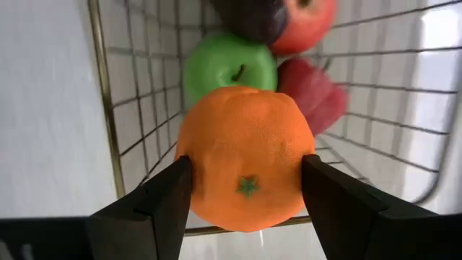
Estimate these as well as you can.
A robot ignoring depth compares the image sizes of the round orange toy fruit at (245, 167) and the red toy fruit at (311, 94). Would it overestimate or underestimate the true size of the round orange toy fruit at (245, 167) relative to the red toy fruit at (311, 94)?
overestimate
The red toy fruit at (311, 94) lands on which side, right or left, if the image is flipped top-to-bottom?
right
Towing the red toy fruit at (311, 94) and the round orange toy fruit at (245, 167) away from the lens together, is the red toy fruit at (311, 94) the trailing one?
no
